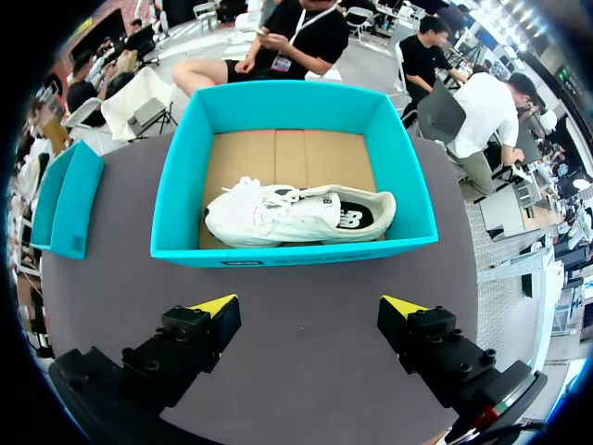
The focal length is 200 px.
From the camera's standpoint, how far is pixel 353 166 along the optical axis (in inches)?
15.66

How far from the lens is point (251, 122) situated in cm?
36.2

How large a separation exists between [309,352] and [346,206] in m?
0.264

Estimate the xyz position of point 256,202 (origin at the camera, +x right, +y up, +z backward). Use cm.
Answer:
(-7.4, 3.5, -25.9)

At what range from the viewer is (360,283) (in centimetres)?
33.9

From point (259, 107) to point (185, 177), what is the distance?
197 mm

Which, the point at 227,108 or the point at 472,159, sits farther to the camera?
the point at 472,159

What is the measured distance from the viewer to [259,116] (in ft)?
1.139

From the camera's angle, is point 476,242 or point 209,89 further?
point 476,242

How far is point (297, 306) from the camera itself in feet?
1.030

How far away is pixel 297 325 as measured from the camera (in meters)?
0.304

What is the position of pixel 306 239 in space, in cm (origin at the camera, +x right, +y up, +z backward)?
(-0.5, -1.6, -26.4)

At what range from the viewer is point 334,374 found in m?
0.286

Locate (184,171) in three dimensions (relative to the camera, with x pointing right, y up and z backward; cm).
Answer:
(-19.7, 9.0, -25.2)

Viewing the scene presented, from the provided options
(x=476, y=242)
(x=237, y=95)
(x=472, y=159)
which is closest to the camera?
(x=237, y=95)

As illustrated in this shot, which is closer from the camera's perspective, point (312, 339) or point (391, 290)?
point (312, 339)

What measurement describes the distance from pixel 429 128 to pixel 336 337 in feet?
3.937

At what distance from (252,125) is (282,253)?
0.319m

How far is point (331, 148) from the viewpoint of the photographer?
40.1 cm

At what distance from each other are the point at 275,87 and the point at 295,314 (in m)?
0.402

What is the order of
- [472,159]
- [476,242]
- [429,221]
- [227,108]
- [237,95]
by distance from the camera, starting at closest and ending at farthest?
1. [429,221]
2. [237,95]
3. [227,108]
4. [472,159]
5. [476,242]

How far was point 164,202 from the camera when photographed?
198 mm

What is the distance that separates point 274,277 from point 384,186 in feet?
0.879
